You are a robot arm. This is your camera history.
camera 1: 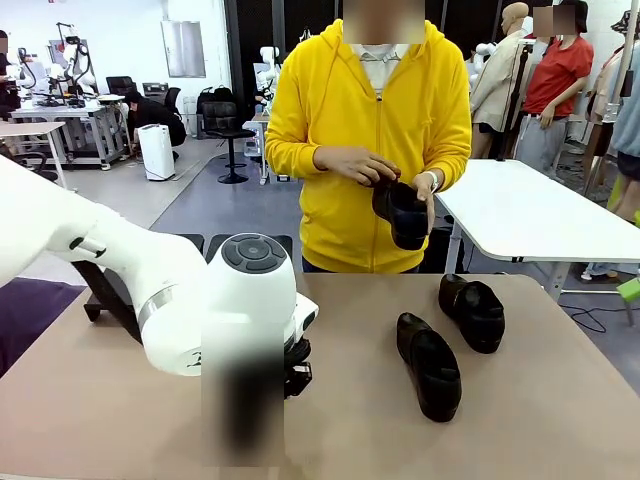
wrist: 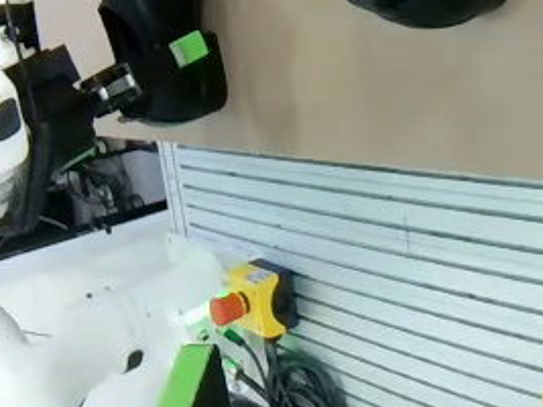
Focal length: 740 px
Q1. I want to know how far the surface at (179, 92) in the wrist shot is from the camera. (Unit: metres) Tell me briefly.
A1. I'd estimate 0.64 metres.

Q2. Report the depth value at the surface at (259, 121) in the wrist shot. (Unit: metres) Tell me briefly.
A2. Maybe 0.67 metres.

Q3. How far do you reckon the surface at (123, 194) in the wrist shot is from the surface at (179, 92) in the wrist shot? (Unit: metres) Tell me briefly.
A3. approx 2.69 metres

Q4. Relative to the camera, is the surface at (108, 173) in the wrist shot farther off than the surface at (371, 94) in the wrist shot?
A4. yes

